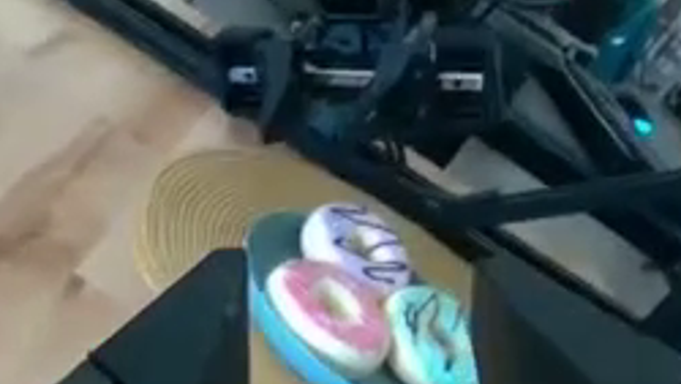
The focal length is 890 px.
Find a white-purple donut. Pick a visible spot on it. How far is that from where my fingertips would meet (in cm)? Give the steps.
Where the fingertips would meet: pixel (375, 293), depth ~ 11.0 cm
White-purple donut: pixel (350, 238), depth ~ 55.5 cm
Ahead = object depth - fingertip depth = 55.5 - 11.0 = 44.5 cm
Right of the fingertips ~ 2.5 cm
Down from the fingertips ~ 4.3 cm
Distance = sqrt(ahead**2 + right**2 + down**2) = sqrt(44.5**2 + 2.5**2 + 4.3**2) = 44.8 cm
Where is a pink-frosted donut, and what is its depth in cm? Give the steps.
Pixel: (325, 303)
Opposite edges: (286, 262), (382, 358)
Apparent size = sqrt((382 - 286)**2 + (358 - 262)**2) = 136 px
True size ~ 7.6 cm
Distance = focal length * true size / apparent size = 890 * 7.6 / 136 = 49.7 cm
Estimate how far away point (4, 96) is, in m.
0.52
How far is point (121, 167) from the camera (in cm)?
52.5
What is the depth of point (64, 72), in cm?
58.4
